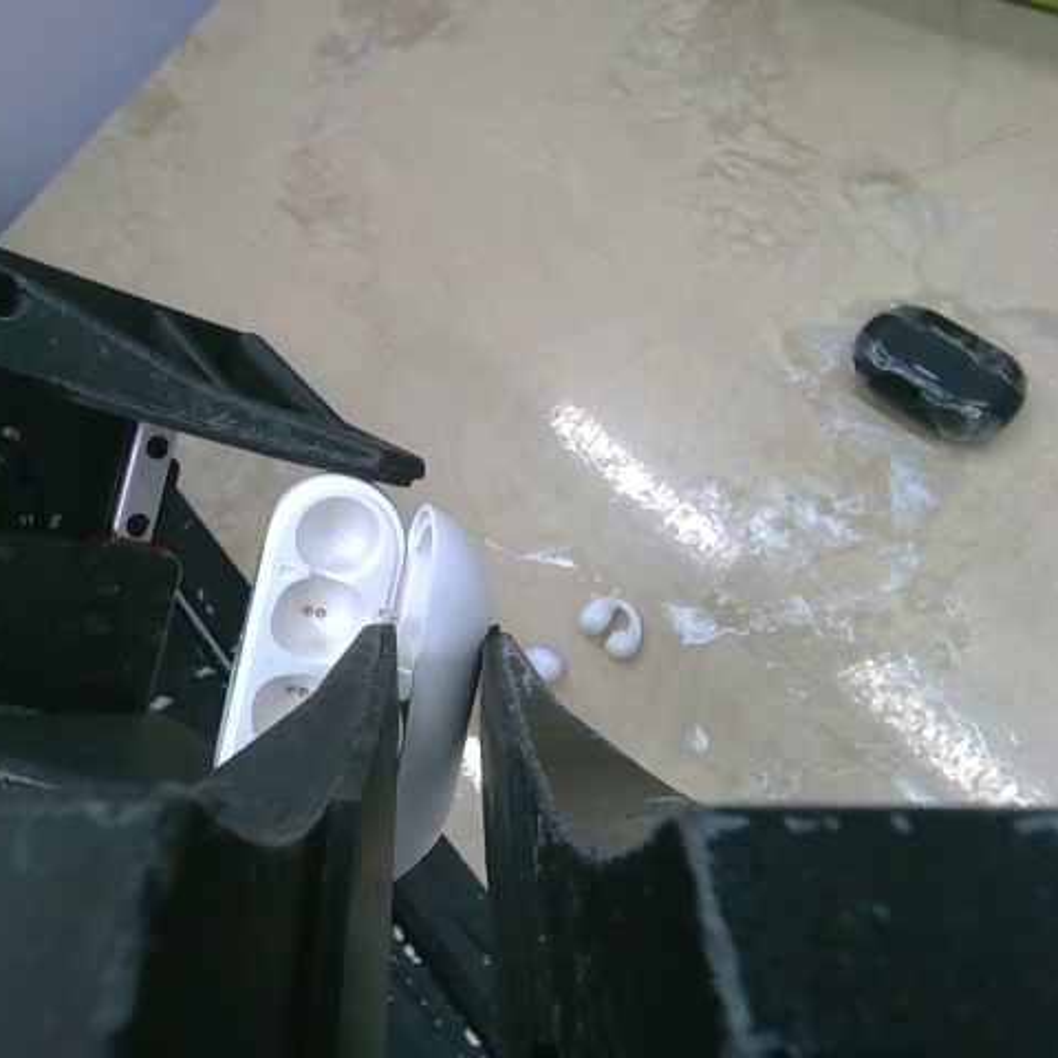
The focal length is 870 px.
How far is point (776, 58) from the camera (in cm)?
42.8
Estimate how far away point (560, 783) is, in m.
0.080
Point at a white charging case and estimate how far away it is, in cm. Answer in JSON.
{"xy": [340, 571], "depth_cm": 15.1}
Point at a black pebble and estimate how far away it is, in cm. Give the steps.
Pixel: (929, 369)
Edges: (862, 329), (1012, 417)
Apparent size = sqrt((1012 - 862)**2 + (417 - 329)**2) = 174 px
Actual size ~ 6.5 cm
Distance = focal length * actual size / apparent size = 870 * 6.5 / 174 = 32.5 cm
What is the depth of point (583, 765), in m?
0.085
